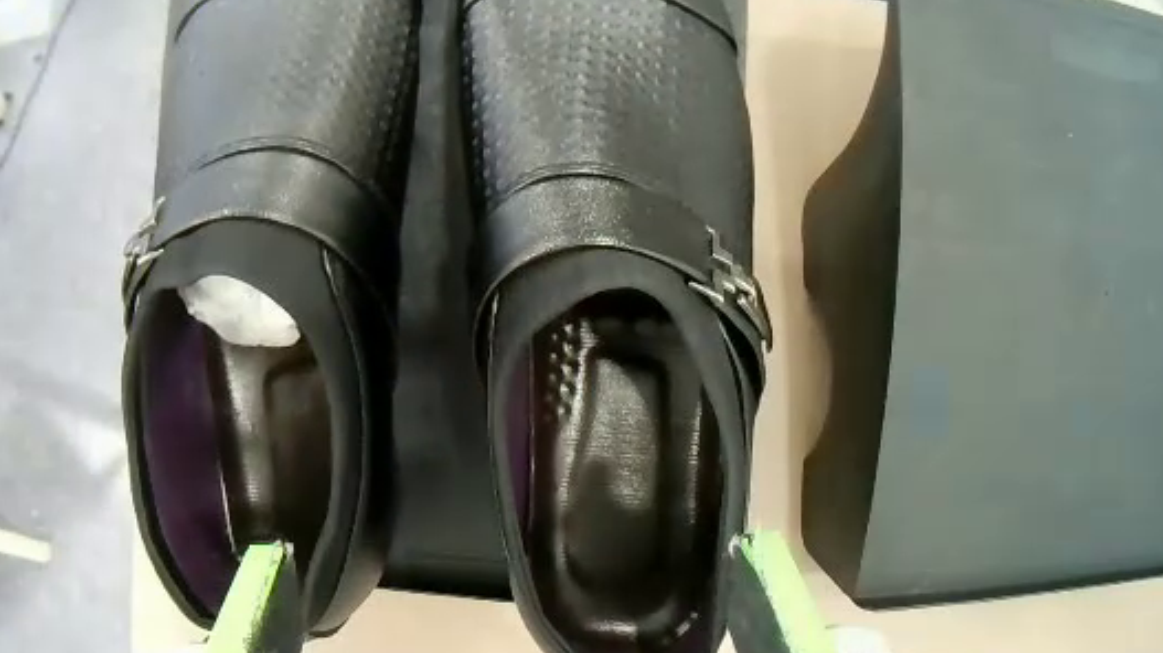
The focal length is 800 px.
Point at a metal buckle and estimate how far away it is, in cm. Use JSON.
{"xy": [733, 287], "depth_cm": 19.4}
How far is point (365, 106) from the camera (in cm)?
21.6
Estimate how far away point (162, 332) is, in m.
0.219
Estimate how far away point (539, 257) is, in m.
0.185
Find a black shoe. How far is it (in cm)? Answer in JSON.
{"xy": [257, 418], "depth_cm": 25.6}
